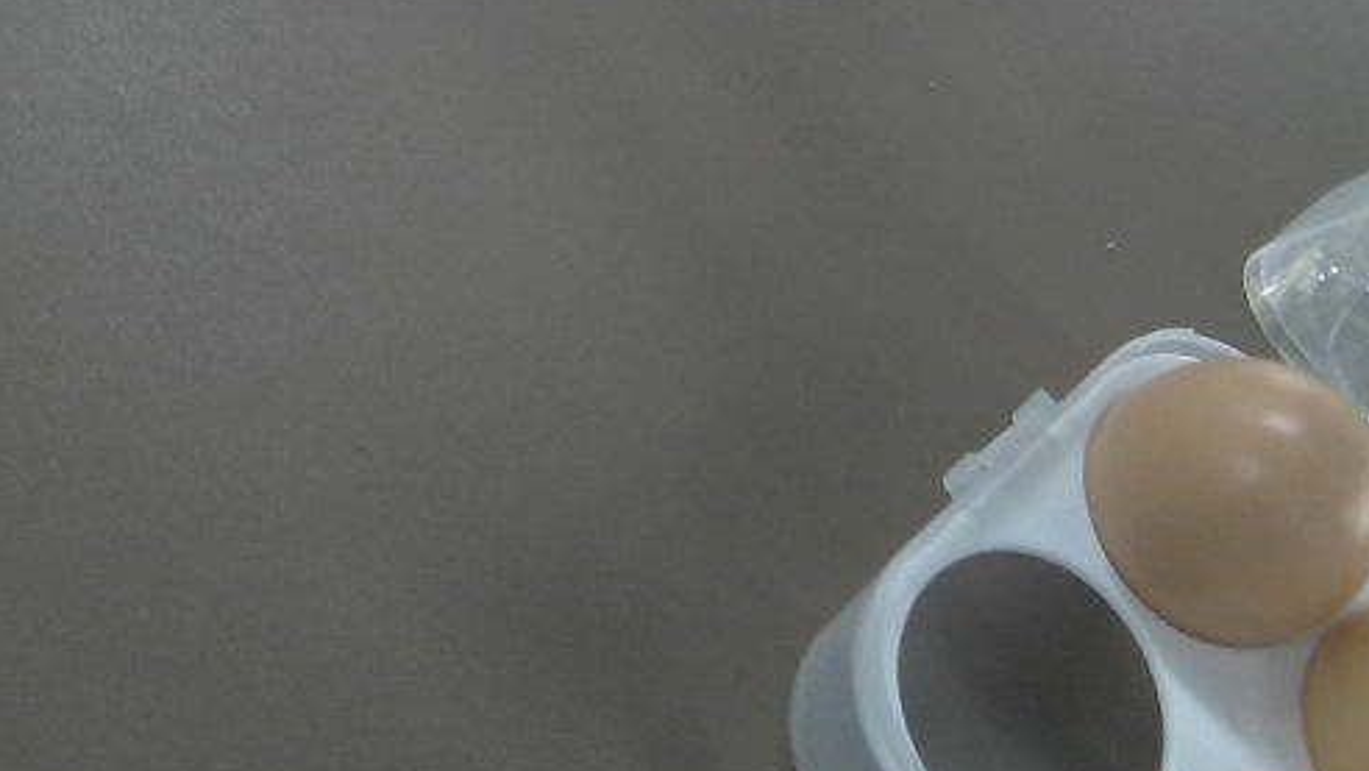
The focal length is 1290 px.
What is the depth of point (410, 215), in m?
0.228
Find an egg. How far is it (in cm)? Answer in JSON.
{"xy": [1236, 477], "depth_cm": 18.0}
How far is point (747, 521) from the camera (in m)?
0.217
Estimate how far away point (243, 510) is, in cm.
19.4
